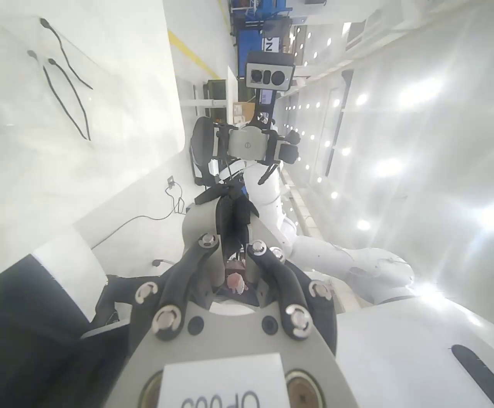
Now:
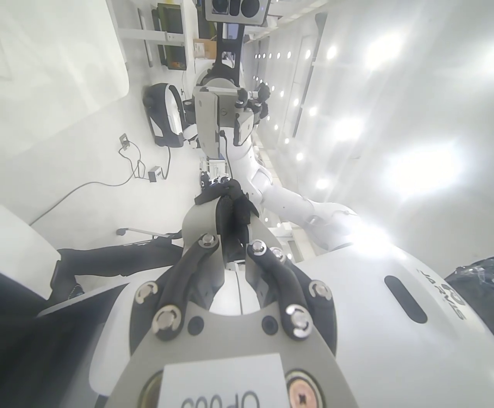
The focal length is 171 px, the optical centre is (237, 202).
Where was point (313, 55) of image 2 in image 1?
[342, 103]
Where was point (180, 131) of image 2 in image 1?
[216, 173]
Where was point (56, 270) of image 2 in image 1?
[102, 294]
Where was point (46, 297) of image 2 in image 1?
[90, 320]
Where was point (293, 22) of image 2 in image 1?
[320, 80]
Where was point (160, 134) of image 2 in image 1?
[200, 175]
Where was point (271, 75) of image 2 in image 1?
[302, 122]
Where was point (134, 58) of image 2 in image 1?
[186, 119]
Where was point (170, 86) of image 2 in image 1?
hidden
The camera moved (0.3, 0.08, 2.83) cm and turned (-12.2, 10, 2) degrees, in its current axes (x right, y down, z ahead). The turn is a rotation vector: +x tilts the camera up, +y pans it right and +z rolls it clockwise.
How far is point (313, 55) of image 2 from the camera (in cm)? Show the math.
Match in image 1: (342, 103)
Lens distortion: small
Corrected for the turn = (342, 103) rotated by (12.2, -10, -2) degrees = (313, 56)
Parallax in y = 56 - 55 = 1 px, too small to triangulate
Depth: about 503.4 cm
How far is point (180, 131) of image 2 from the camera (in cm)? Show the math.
Match in image 1: (216, 173)
Lens distortion: small
Corrected for the turn = (216, 173) rotated by (12.2, -10, -2) degrees = (180, 133)
Parallax in y = 133 - 131 = 2 px, too small to triangulate
Depth: about 237.1 cm
